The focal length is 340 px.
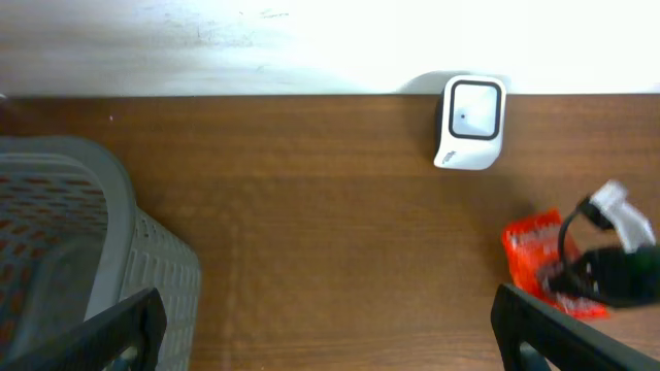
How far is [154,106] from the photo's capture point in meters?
0.593

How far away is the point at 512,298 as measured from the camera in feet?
0.285

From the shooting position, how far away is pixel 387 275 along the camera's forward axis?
495mm

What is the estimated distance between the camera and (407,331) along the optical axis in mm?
470

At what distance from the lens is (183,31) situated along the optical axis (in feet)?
1.513

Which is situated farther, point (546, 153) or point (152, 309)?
point (546, 153)

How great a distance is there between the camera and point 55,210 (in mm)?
379

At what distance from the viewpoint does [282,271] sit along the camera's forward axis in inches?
19.60

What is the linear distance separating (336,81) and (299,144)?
0.124m

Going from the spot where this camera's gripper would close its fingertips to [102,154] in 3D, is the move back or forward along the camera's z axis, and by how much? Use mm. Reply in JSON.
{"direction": "forward", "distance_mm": 151}

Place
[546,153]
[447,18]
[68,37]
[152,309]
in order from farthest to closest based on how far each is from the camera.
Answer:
[546,153] > [68,37] > [447,18] > [152,309]

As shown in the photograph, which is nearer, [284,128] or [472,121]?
[472,121]

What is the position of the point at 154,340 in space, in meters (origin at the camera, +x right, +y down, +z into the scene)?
(-0.048, 0.042, 0.090)

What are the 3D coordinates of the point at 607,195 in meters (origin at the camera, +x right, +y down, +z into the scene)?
(0.338, 0.011, 0.405)

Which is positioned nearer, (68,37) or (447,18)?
(447,18)

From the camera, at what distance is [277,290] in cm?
48.9

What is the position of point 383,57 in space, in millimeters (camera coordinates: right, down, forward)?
(79, -197, 509)

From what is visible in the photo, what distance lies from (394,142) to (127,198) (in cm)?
42.2

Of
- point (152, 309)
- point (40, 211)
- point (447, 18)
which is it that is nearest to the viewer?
point (152, 309)

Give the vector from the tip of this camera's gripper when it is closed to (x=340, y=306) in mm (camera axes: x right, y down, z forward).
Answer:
(15, 140, 386)

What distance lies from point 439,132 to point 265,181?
284mm

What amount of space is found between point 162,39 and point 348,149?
32.0cm

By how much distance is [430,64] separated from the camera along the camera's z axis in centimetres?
52.3

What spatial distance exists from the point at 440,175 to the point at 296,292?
0.958 ft

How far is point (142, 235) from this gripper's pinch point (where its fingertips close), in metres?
0.261

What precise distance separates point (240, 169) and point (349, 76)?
0.236 meters

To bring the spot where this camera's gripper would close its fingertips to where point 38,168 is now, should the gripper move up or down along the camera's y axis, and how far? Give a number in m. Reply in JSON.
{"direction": "up", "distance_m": 0.048}
